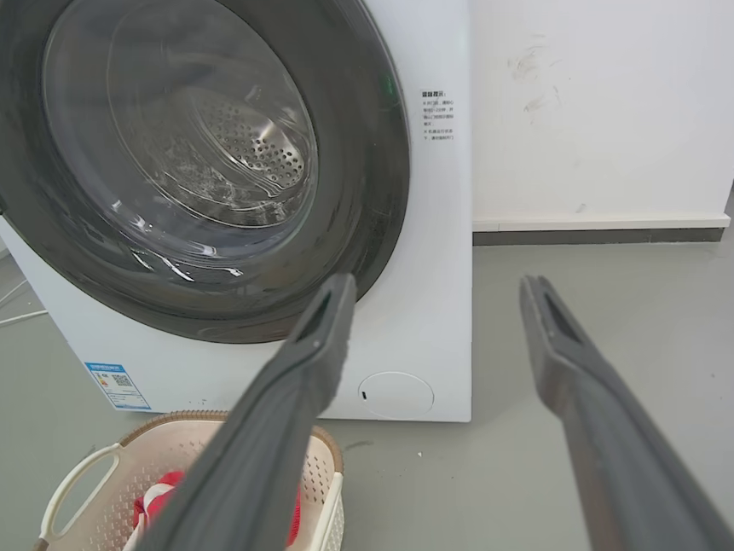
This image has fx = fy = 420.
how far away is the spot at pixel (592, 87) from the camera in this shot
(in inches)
The depth is 34 in.

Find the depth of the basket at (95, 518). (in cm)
53 cm from the camera.

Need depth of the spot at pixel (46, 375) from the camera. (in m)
It's about 0.96 m away.

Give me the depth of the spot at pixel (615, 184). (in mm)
Its depth is about 967 mm.

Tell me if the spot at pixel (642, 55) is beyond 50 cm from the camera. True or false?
true

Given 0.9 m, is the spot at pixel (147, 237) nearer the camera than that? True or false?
true

